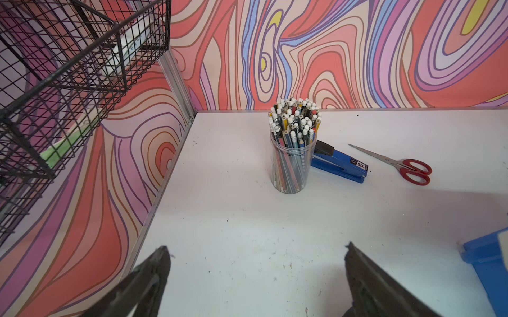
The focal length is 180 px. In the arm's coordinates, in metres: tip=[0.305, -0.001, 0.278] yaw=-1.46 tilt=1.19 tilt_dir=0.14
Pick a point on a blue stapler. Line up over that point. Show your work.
Blue stapler: pixel (330, 160)
Going straight down, the gripper lands at: (264, 300)
Gap right in the picture ≈ 0.161 m
Gap up in the picture ≈ 0.236 m
Picture right, in the arm's axes = (cos(yaw), sin(yaw)) = (cos(-1.46), sin(-1.46)) = (0.111, -0.994)
Picture up, in the arm's axes = (-sin(yaw), cos(yaw)) = (0.994, 0.111)
Move = gap right * picture right + gap up * picture up = 0.161 * (0.111, -0.994) + 0.236 * (0.994, 0.111) = (0.252, -0.134) m
New position = tip + move = (0.305, -0.001) + (0.252, -0.134) = (0.557, -0.135) m
Distance to move = sqrt(0.252^2 + (-0.134)^2) = 0.285 m
Lined up before the move (within 0.02 m)? 0.285 >= 0.02, so no
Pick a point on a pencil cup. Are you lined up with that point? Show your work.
Pencil cup: pixel (290, 160)
Going straight down, the gripper lands at: (264, 300)
Gap right in the picture ≈ 0.055 m
Gap up in the picture ≈ 0.180 m
Picture right, in the arm's axes = (cos(yaw), sin(yaw)) = (cos(-1.46), sin(-1.46)) = (0.111, -0.994)
Picture up, in the arm's axes = (-sin(yaw), cos(yaw)) = (0.994, 0.111)
Move = gap right * picture right + gap up * picture up = 0.055 * (0.111, -0.994) + 0.180 * (0.994, 0.111) = (0.185, -0.035) m
New position = tip + move = (0.305, -0.001) + (0.185, -0.035) = (0.490, -0.036) m
Distance to move = sqrt(0.185^2 + (-0.035)^2) = 0.188 m
Lined up (within 0.02 m)? 0.188 >= 0.02, so no
